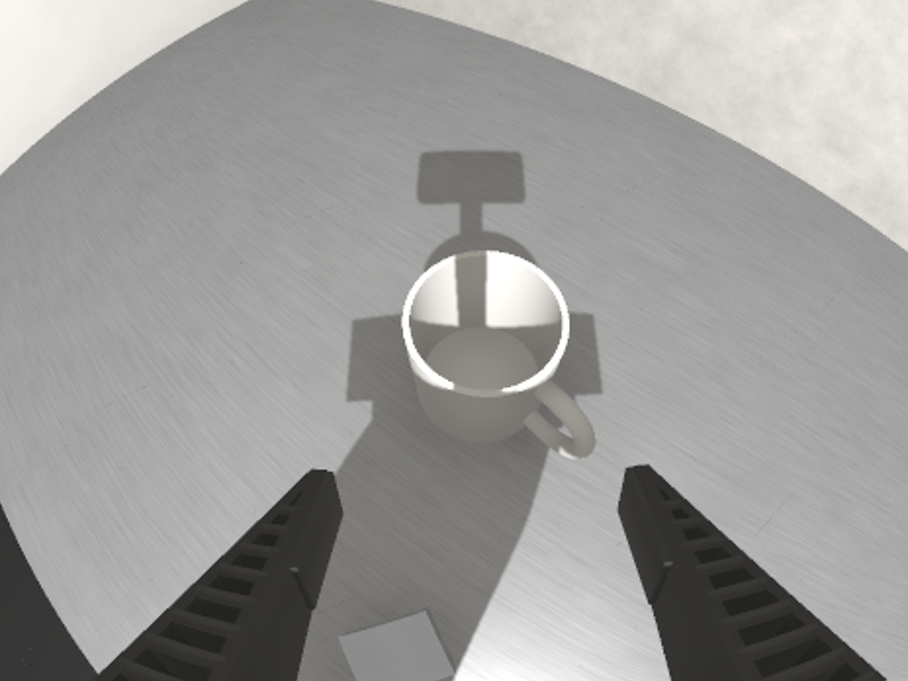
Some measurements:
Are you pointing at the mug @ [492, 345] closely enough that the miss is under 2 centimetres?
No

How far ahead of your fingertips is the block @ [398, 654], counting only the way the gripper faces? Use cm.
Looks like 1.3 centimetres.

How far is the mug @ [492, 345] in front of your fingers, counting only the direction they point? Use cm.
15.8 centimetres in the pointing direction.

Is the point at [188, 576] sitting left or right of the fingertips?
Left!

To get the tool pointing straight at the block @ [398, 654], which way do I go and by how much? Use cm.
That's 3.8 centimetres left and 12.4 centimetres down.

quick check: the point at [625, 582] left or right of the tool tip
I'd say right.

how far till the fingertips are even with the point at [625, 582]
Use cm.
I'd say 5.1 centimetres.

Estimate how far the point at [102, 288] sits to the left or right of the gripper tips. Use cm.
I'd say 29.8 centimetres left.

